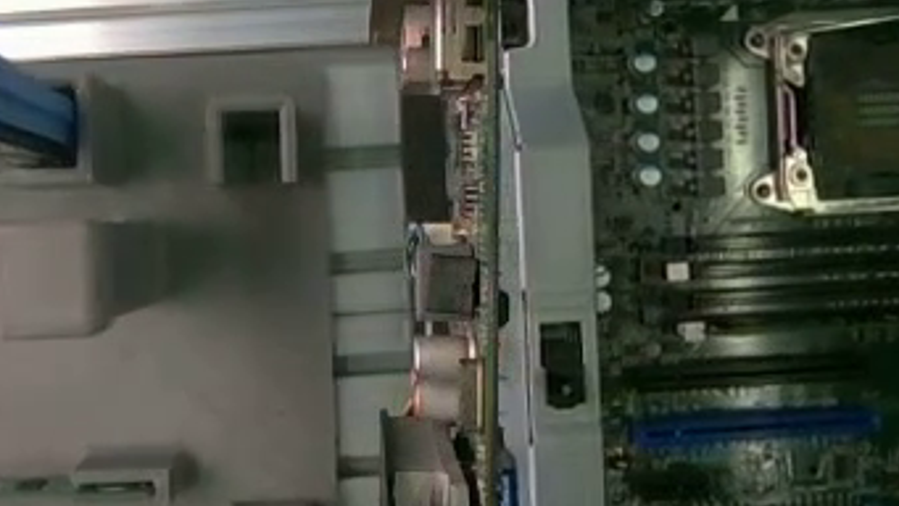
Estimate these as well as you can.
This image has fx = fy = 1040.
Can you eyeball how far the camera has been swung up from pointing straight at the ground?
About 5°.
